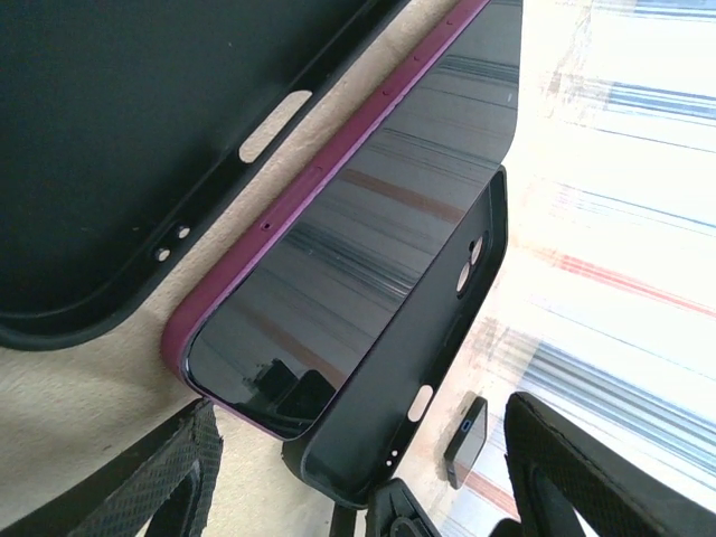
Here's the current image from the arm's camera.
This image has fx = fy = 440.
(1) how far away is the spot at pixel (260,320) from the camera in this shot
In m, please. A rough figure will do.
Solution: Its depth is about 0.10 metres.
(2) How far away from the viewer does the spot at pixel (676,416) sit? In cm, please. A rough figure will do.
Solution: The camera is 72 centimetres from the spot at pixel (676,416).
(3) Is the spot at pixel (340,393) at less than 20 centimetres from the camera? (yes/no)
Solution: Yes.
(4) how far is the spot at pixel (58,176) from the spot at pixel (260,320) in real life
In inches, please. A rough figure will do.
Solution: It comes to 2 inches.
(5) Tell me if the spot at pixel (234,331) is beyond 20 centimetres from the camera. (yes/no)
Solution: No.
